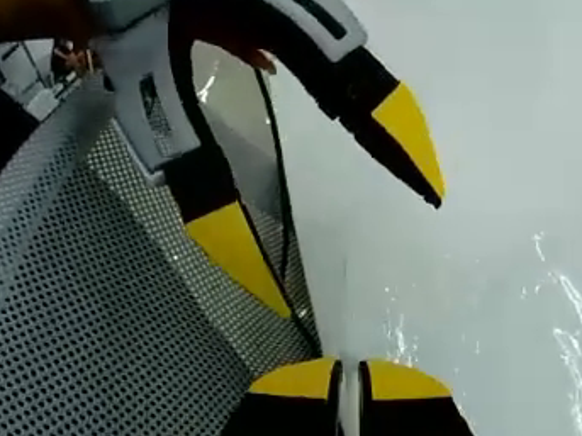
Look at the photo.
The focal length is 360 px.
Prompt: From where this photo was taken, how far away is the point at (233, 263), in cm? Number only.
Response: 13.1

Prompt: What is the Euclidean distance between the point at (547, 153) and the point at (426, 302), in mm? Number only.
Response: 159

